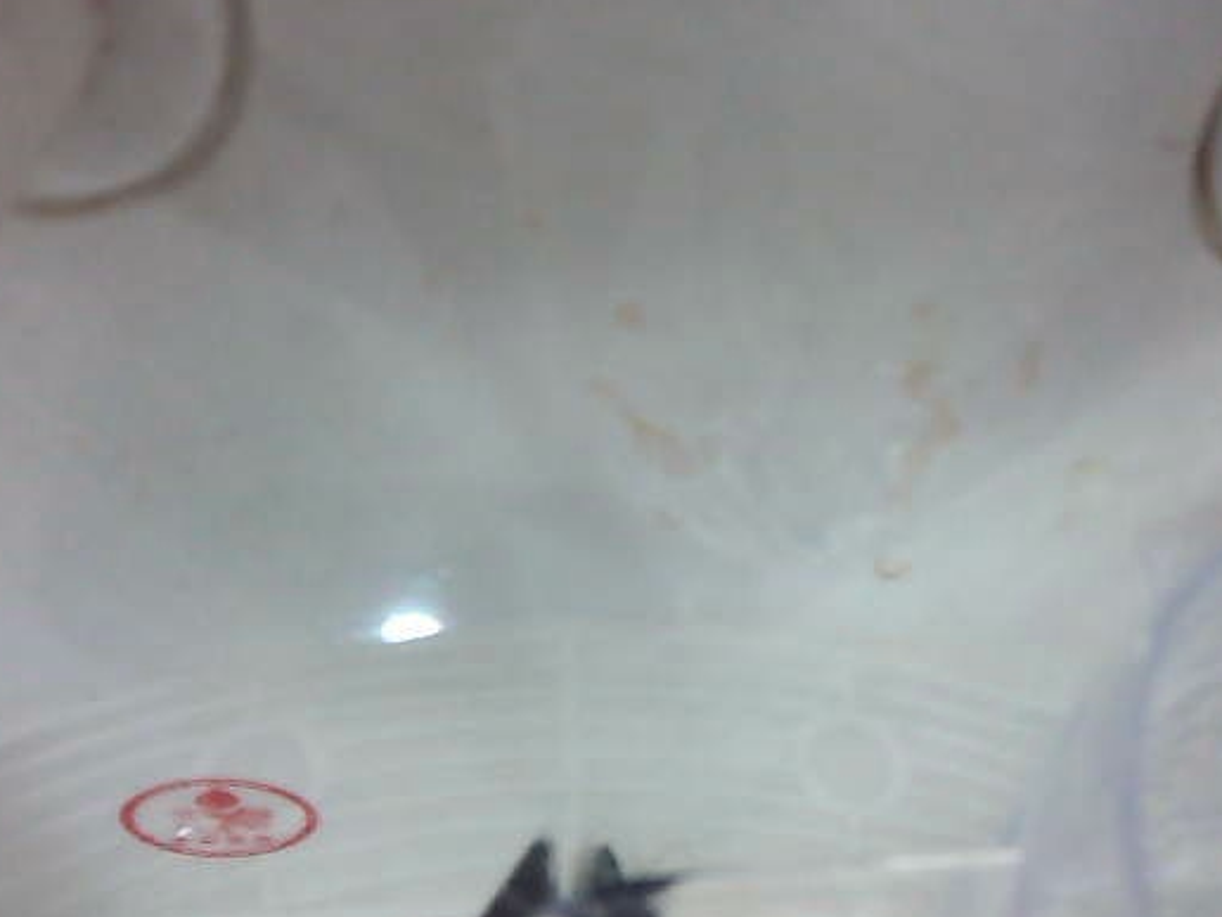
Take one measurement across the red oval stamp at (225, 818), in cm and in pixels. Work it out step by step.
True size: about 2.7 cm
Endpoints: (119, 818), (318, 818)
Apparent size = 318 - 119 = 199 px
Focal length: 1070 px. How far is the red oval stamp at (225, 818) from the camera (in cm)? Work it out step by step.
Distance = focal length * true size / apparent size = 1070 * 2.7 / 199 = 14.5 cm
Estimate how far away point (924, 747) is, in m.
0.157
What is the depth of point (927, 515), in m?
0.115
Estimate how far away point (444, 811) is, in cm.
15.9
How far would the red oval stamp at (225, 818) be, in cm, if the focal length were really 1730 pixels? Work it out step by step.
Distance = focal length * true size / apparent size = 1730 * 2.7 / 199 = 23.5 cm
